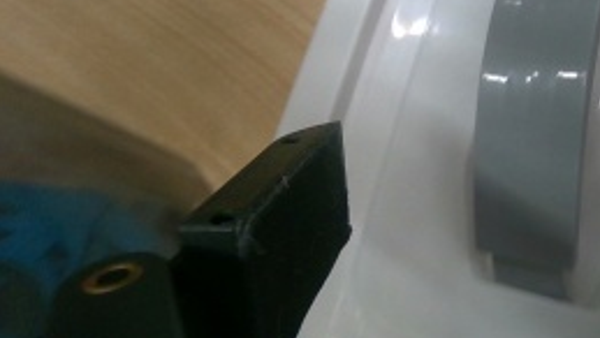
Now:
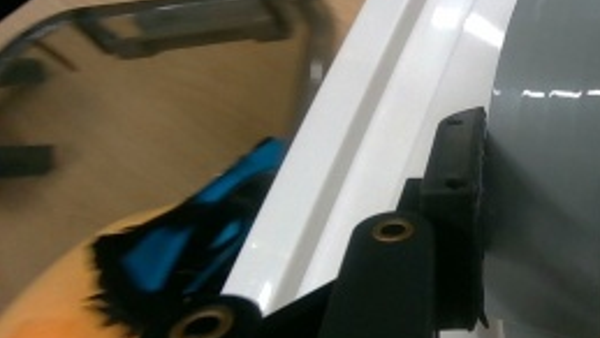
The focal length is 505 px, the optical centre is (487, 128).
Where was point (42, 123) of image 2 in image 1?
out of view
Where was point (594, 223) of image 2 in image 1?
moved
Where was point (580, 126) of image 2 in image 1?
moved
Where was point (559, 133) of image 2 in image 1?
moved
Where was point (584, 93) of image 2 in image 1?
moved
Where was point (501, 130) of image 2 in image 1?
moved
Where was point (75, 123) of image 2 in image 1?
out of view
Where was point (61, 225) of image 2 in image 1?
out of view
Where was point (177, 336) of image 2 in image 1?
on the gripper
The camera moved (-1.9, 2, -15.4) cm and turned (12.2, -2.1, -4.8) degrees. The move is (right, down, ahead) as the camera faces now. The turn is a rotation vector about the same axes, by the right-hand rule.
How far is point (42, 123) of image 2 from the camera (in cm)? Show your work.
Same point in image 1: out of view, so can't triangulate
Depth by eye: about 37.9 cm
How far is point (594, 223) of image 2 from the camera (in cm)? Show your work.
Same point in image 1: it moved, so can't triangulate
Depth by eye: about 9.0 cm
